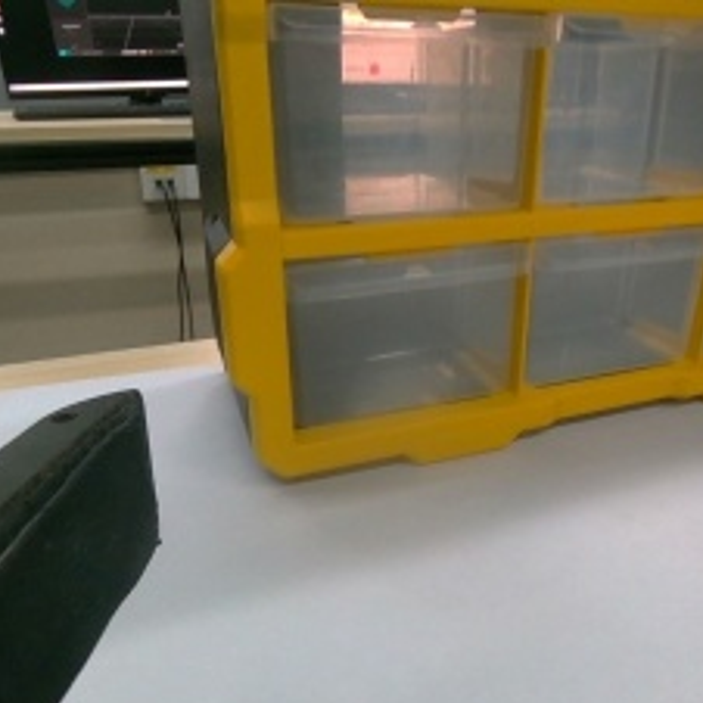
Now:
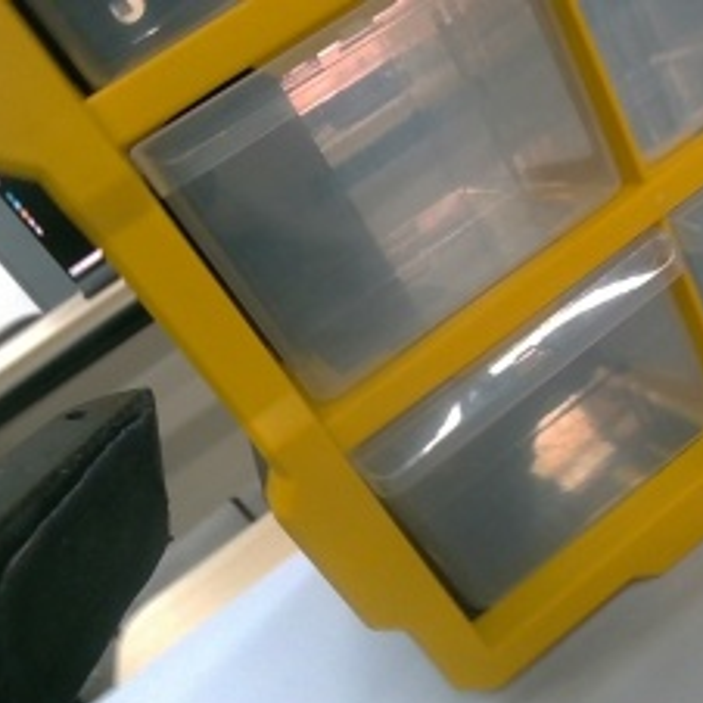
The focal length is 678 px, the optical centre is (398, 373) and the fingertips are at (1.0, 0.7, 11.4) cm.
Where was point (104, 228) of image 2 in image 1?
[230, 36]
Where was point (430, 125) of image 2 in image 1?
[421, 146]
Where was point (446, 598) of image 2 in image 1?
[288, 396]
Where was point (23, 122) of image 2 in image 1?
out of view
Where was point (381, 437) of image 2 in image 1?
[307, 264]
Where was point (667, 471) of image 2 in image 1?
[453, 405]
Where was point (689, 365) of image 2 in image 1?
[503, 353]
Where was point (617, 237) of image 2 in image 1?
[500, 232]
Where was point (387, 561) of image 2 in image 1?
[268, 344]
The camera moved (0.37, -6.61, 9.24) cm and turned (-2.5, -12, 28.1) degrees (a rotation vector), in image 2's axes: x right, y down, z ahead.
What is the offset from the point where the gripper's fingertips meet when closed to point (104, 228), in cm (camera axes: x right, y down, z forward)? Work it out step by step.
In image 1: (230, 36)
Lens distortion: small
With the camera's turn undone = (230, 36) rotated by (2.5, 12, -28.1) degrees = (228, 101)
Disparity in y = 101 - 228 = -127 px
Pixels from centre = 101 - 373 = -272 px
Depth = (focal length · move down - pixels from centre · move ahead) / disparity = (678 · (-6.61) - (-272) · 9.24) / (-127) = (-4481.58 - (-2513.28)) / (-127) = -1968.3 / (-127) = 15.5 cm
Right of the camera = (x - centre x) · depth / focal length = (104 - 398) · 15.5 / 678 = -6.7 cm
Down from the camera = (y - centre y) · depth / focal length = (228 - 373) · 15.5 / 678 = -3.3 cm
Offset = (right, down, depth) - fingertips = (-6.7, -3.3, 15.5) - (1.0, 0.7, 11.4) = (-7.7, -4.0, 4.1) cm
Between the fingers? no
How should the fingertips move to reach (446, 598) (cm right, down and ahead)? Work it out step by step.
In image 1: (288, 396)
Lens distortion: small
With the camera's turn undone = (288, 396) rotated by (2.5, 12, -28.1) degrees = (442, 382)
Disparity in y = 382 - 598 = -216 px
Pixels from centre = 382 - 373 = 9 px
Depth = (focal length · move down - pixels from centre · move ahead) / disparity = (678 · (-6.61) - 9 · 9.24) / (-216) = (-4481.58 - 83.16) / (-216) = -4564.74 / (-216) = 21.1 cm
Right of the camera = (x - centre x) · depth / focal length = (446 - 398) · 21.1 / 678 = 1.5 cm
Down from the camera = (y - centre y) · depth / focal length = (598 - 373) · 21.1 / 678 = 7.0 cm
Offset = (right, down, depth) - fingertips = (1.5, 7.0, 21.1) - (1.0, 0.7, 11.4) = (0.5, 6.3, 9.7) cm
Between the fingers? no
